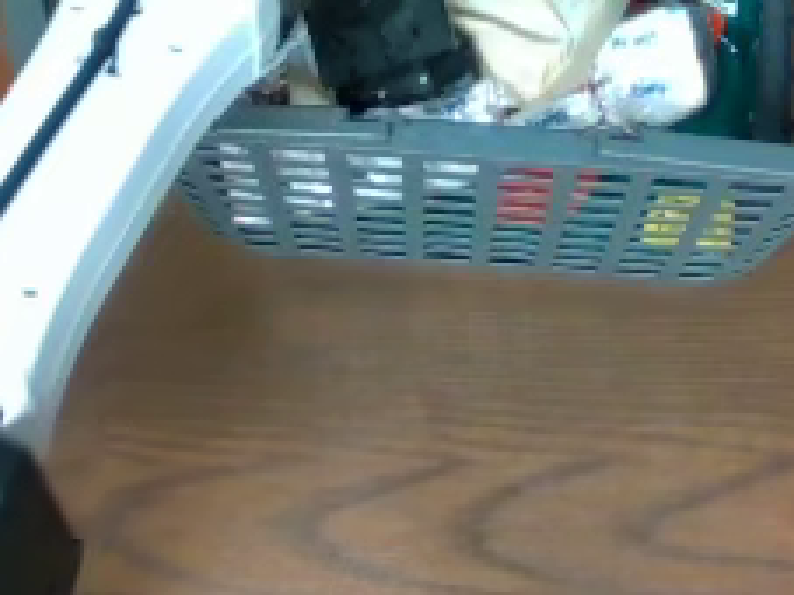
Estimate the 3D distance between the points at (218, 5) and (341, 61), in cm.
20.6
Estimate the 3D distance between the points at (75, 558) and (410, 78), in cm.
29.1
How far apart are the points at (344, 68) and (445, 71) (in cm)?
4.7
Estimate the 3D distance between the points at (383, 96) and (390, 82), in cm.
0.7
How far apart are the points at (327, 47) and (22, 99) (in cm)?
24.2
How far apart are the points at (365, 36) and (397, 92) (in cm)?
3.2
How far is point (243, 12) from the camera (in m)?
0.516
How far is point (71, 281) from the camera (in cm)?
47.8
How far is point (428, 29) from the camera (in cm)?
70.0
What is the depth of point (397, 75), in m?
0.727
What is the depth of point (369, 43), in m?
0.709
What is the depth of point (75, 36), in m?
0.501
